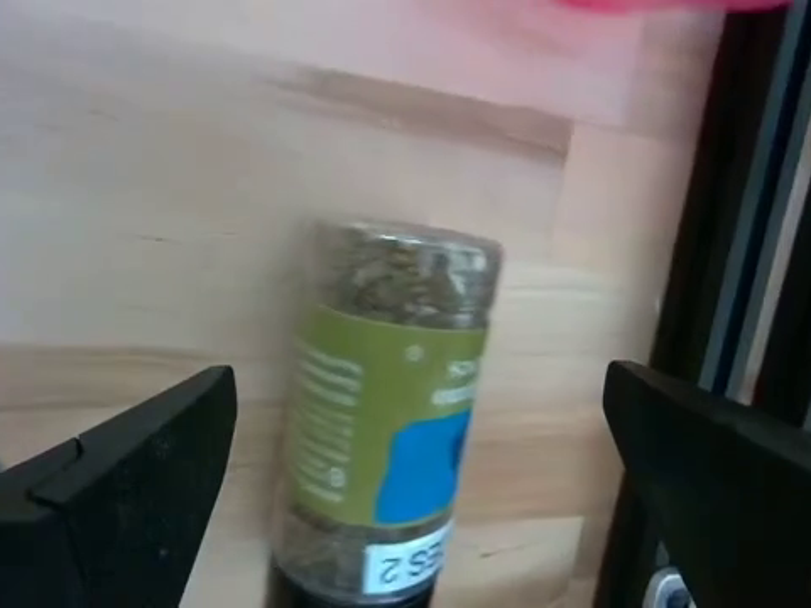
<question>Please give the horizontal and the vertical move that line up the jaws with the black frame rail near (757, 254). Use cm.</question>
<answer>10.7 cm right, then 0.9 cm up</answer>
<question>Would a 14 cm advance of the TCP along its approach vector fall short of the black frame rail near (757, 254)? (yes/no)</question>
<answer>no</answer>
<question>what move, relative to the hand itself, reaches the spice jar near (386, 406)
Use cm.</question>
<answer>1.0 cm left, then 0.8 cm down, then 0.8 cm forward</answer>
